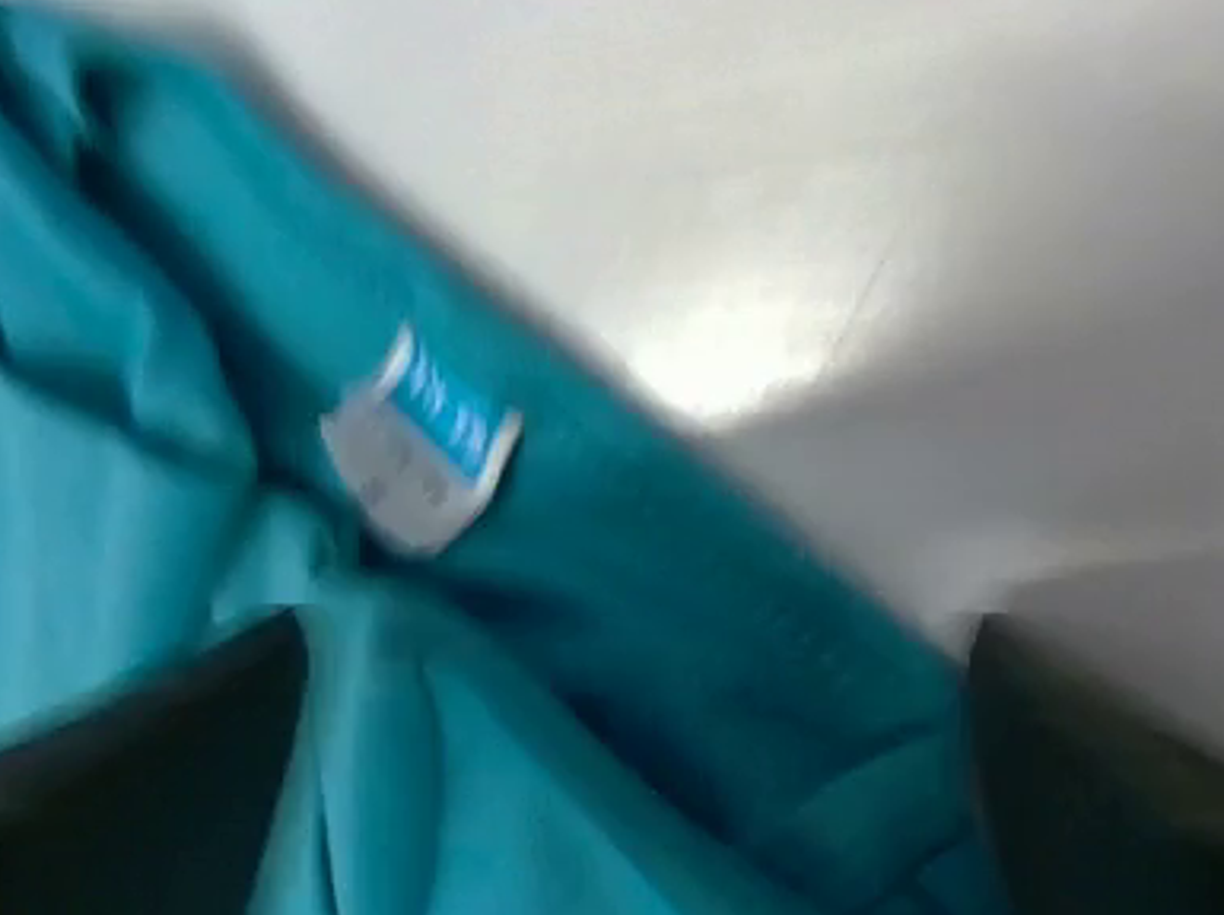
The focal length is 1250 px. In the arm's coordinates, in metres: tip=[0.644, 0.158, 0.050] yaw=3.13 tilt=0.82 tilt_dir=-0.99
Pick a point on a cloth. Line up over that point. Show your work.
Cloth: pixel (627, 910)
Where the gripper would land: (695, 606)
Error right in the image ≈ -0.009 m
Error up in the image ≈ -0.045 m
Image right, in the arm's axes = (cos(yaw), sin(yaw)) = (cos(3.13), sin(3.13)) = (-1.000, 0.012)
Image up, in the arm's axes = (-sin(yaw), cos(yaw)) = (-0.012, -1.000)
Move = error right × image right + error up × image up = -0.009 × (-1.000, 0.012) + (-0.045) × (-0.012, -1.000) = (0.010, 0.045) m
Goal = tip + move = (0.644, 0.158) + (0.010, 0.045) = (0.654, 0.203) m
Distance to move = √(0.010² + 0.045²) = 0.046 m
Lined up before moving (within 0.02 m)? 0.046 ≥ 0.02, so no
